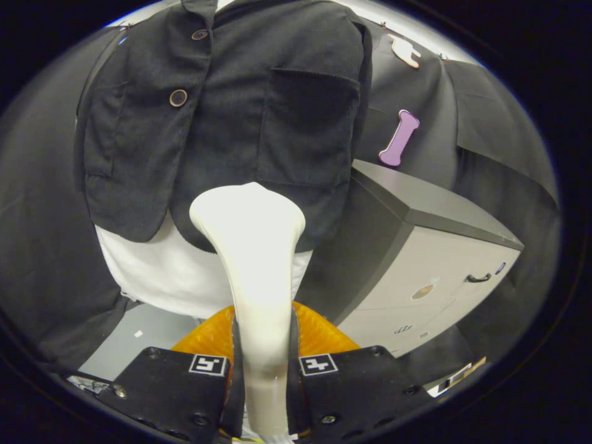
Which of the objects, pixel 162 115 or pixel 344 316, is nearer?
pixel 162 115

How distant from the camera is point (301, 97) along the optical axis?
0.166m

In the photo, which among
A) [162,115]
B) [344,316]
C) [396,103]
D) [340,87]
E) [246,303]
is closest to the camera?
[246,303]

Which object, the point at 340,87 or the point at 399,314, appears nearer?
the point at 340,87

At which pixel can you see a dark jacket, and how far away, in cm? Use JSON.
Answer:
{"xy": [232, 117], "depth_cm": 16.6}

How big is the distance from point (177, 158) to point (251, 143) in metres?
0.078

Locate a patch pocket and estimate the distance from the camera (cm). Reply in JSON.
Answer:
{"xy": [309, 123], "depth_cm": 18.1}

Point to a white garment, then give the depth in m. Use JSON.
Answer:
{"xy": [164, 271], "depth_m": 0.229}

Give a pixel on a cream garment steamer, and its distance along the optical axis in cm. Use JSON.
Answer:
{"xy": [251, 246], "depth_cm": 12.6}

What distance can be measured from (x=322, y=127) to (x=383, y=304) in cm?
27.6

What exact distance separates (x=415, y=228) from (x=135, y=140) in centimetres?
31.7

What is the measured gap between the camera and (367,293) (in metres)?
0.224

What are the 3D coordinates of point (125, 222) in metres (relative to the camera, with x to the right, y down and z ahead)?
(-0.203, -0.001, 0.174)

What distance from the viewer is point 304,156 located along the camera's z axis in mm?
197

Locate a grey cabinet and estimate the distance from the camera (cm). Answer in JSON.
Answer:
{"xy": [435, 258], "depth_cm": 20.2}

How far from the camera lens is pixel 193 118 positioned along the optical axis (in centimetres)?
15.7

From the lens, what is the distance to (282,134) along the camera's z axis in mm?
184

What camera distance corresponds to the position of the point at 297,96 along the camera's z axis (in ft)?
0.540

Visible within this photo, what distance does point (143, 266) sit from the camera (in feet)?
0.719

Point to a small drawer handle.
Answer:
[478, 277]

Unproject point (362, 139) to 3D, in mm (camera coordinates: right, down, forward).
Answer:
(272, -371, 690)

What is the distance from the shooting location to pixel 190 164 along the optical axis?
18.1 centimetres

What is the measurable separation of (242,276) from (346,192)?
0.573 ft
